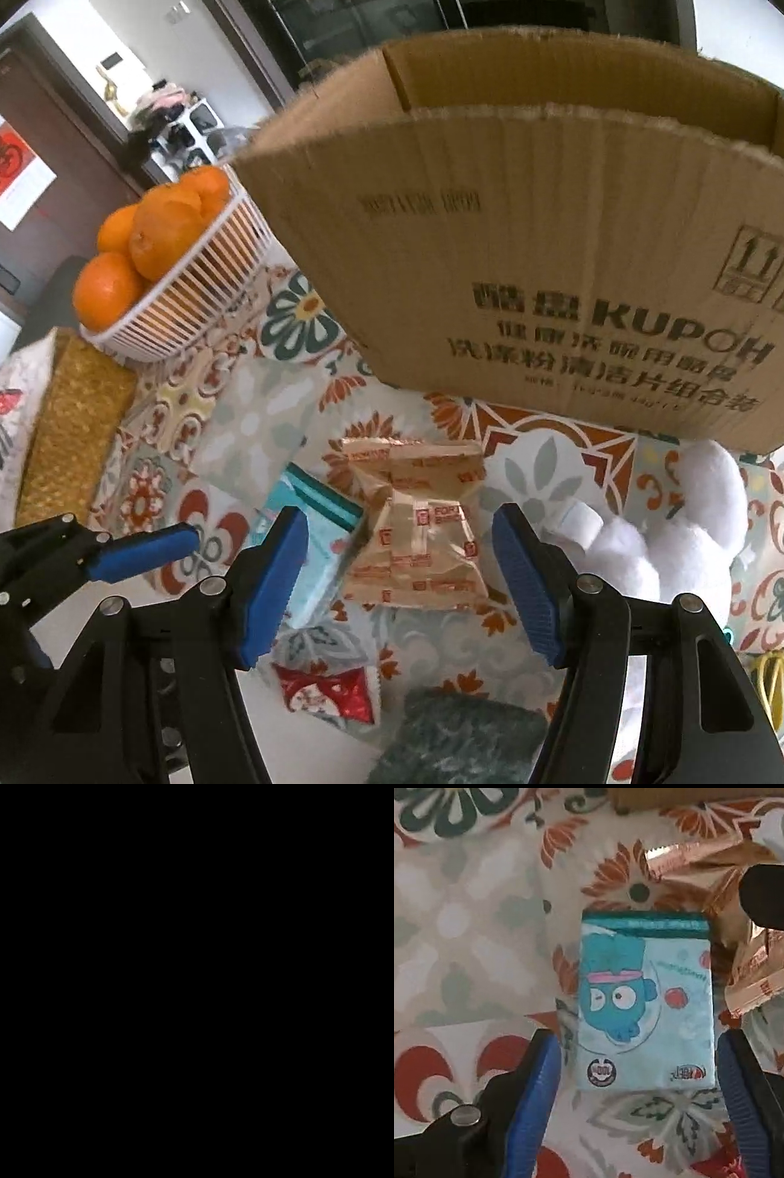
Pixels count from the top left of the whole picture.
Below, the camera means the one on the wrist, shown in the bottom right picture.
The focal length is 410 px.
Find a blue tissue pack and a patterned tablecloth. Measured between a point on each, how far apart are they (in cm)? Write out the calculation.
Blue tissue pack: at (647, 1010), depth ≈ 15.2 cm
Patterned tablecloth: at (457, 943), depth ≈ 18.4 cm
Gap across the image ≈ 9.3 cm
Depth gap = 18.4 − 15.2 = 3.2 cm
Distance = √(gap across the image² + depth gap²) = √(9.3² + 3.2²) = 9.8 cm
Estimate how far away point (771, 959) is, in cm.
16.8
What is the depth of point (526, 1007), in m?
0.176
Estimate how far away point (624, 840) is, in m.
0.209
